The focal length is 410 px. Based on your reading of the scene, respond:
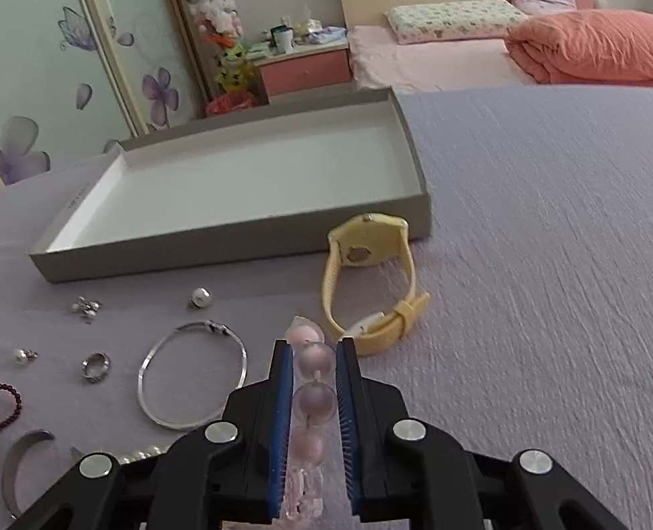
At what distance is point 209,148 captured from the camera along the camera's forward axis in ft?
1.41

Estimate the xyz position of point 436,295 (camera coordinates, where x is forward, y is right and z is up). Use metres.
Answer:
(0.230, 0.063, -0.018)

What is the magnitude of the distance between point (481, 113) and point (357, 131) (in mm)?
135

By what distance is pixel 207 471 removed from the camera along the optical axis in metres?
0.06

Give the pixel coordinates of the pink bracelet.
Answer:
(314, 403)

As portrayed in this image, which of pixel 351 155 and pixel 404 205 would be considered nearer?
pixel 404 205

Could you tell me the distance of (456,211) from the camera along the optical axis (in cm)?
28.1

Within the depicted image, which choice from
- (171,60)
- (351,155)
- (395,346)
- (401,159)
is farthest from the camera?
(171,60)

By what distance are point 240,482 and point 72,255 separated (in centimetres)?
28.9

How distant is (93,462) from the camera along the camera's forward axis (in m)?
0.06

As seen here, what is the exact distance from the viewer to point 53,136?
1.03m

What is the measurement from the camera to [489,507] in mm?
61

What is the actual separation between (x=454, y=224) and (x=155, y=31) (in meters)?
1.98

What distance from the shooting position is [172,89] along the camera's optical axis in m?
1.81

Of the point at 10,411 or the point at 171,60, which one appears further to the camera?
the point at 171,60

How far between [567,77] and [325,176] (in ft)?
3.56

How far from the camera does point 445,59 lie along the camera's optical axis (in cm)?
138.3

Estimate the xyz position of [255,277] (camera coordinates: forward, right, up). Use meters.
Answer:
(0.268, -0.046, -0.008)
